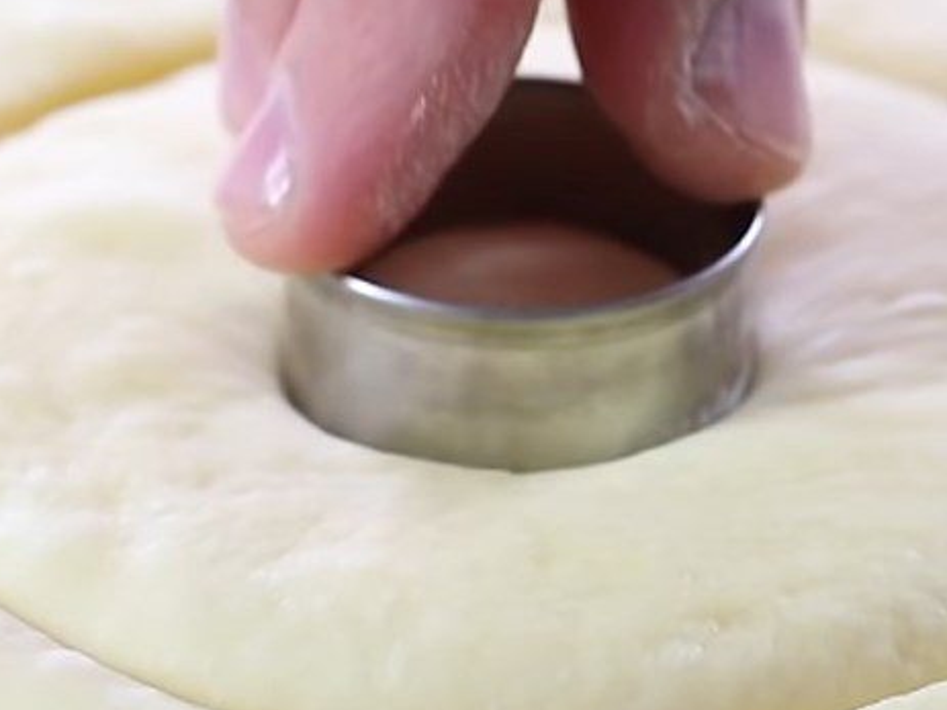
Query: the depth at point (x=620, y=610)?
Result: 0.233 m.
Query: Depth of the donut shape in dough seen at (x=573, y=584) from the viewer?
Result: 0.235 m.
Query: Checking: how far is the donut shape in dough seen at (x=573, y=584) from the stainless steel ring seen at (x=536, y=352)?
Result: 0.016 m.
Query: Is the camera more than 0.2 m away from point (x=831, y=303)?
Result: Yep.
Query: how far is point (x=831, y=303) from point (x=103, y=316) in real life
Result: 0.048 m.
Query: Tell me the distance from the viewpoint to the stainless steel ring seen at (x=536, y=352).
Result: 0.242 m.
